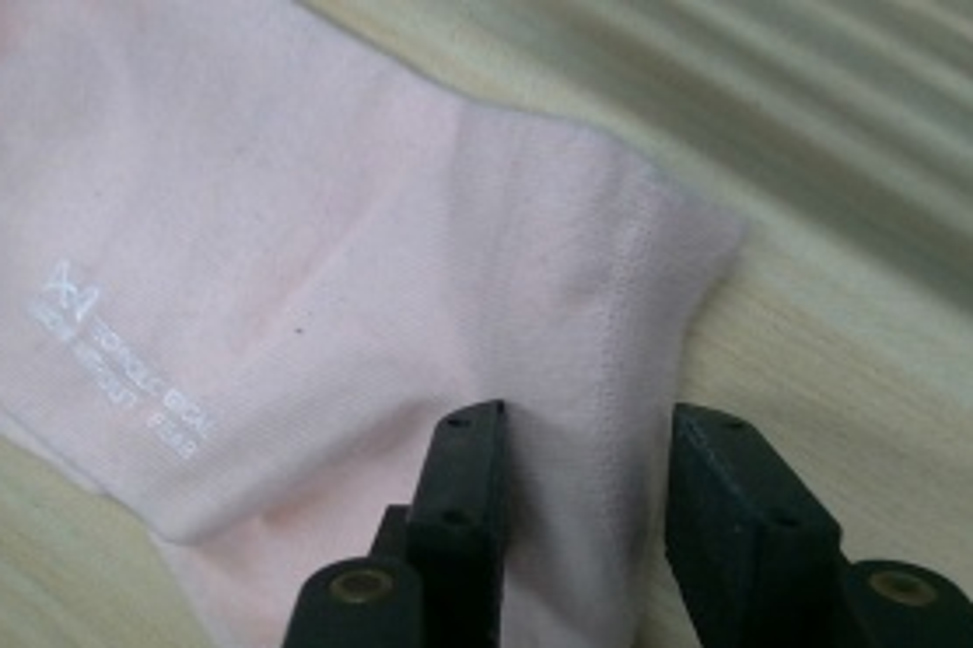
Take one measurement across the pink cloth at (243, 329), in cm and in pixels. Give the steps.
Real size ≈ 9.1 cm
Opposite edges: (158, 534), (362, 46)
Apparent size = √((362 − 158)² + (534 − 46)²) = 529 px
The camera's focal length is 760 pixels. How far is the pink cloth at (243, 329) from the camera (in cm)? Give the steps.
Distance = focal length × real size / apparent size = 760 × 9.1 / 529 = 13.1 cm
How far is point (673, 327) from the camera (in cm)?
10.6
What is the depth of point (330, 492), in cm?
12.9
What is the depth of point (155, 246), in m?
0.132
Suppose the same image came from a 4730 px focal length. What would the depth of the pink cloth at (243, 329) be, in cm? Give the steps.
Distance = focal length × real size / apparent size = 4730 × 9.1 / 529 = 81.4 cm
